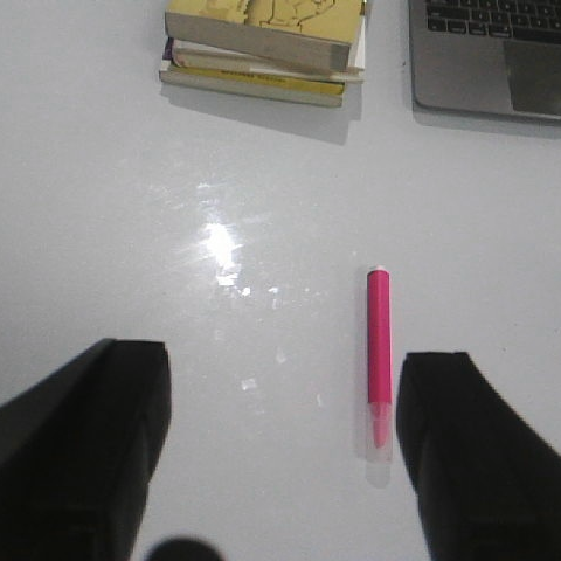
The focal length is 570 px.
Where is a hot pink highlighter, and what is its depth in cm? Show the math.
Location: (379, 281)
Edges: (378, 268), (380, 448)
Apparent size = sqrt((380 - 378)^2 + (448 - 268)^2) = 180 px
Actual size ≈ 11.9 cm
Distance = focal length * actual size / apparent size = 570 * 11.9 / 180 = 37.7 cm
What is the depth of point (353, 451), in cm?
35.9
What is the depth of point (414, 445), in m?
0.10
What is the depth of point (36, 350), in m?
0.37
